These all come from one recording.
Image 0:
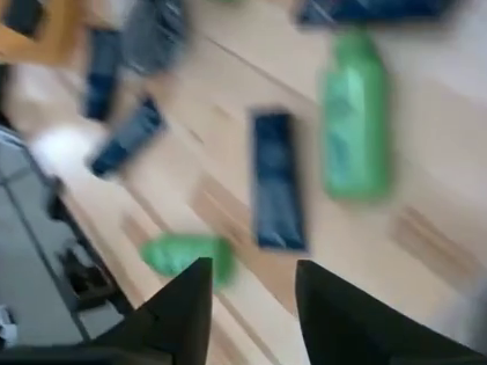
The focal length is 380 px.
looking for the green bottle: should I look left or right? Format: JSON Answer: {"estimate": "right"}
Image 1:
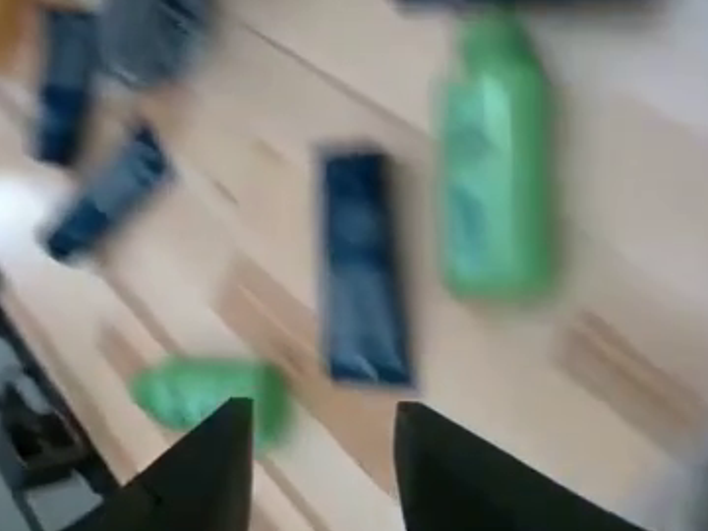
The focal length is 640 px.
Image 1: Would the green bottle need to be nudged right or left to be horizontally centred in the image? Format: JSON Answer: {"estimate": "left"}
